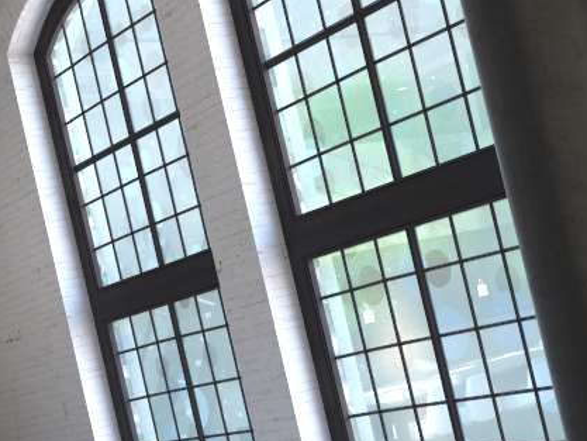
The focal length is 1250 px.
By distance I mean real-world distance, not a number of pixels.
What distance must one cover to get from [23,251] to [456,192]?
541cm

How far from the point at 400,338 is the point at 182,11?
2.88m

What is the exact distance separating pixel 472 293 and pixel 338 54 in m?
1.87

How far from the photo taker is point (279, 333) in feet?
28.6

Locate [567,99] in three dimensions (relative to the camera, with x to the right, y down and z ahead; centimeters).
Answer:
(106, -46, 480)

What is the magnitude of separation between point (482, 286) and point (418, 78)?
4.42 ft

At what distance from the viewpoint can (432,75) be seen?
765 cm

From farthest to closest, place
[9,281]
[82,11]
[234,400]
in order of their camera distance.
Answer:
[9,281] > [82,11] > [234,400]

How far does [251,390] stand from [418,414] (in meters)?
1.45

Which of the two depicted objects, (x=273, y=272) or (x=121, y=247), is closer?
(x=273, y=272)

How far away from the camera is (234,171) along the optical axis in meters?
8.85

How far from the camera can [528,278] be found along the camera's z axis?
498 centimetres

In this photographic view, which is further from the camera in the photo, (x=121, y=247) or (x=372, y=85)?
(x=121, y=247)

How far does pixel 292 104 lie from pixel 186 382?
2755 millimetres

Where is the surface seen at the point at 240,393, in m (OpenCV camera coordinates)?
(-0.42, 1.36, 9.73)

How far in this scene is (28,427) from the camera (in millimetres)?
12055

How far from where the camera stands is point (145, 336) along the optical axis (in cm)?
1074

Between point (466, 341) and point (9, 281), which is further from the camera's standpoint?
point (9, 281)

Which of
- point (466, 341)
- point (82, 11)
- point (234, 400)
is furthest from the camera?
point (82, 11)

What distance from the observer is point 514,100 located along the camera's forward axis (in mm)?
4875

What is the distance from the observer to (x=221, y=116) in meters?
8.89

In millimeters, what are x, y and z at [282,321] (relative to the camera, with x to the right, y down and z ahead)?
(-78, 714, 8752)

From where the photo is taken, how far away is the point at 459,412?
7.82 meters
